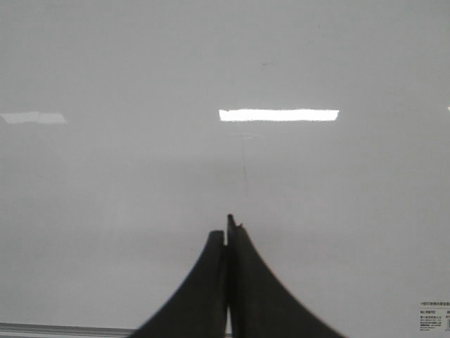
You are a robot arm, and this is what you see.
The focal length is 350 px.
tool-frame planar end effector move to the thin grey metal edge strip seen at x=42, y=327 ... left by 18.0 cm and down by 20.1 cm
fingertip move to the small printed label seen at x=433, y=315 (L/R, U/D, F/B) ... right by 18.2 cm, down by 16.6 cm and forward by 14.4 cm
gripper advance to level with the thin grey metal edge strip seen at x=42, y=327 ... 16.3 cm
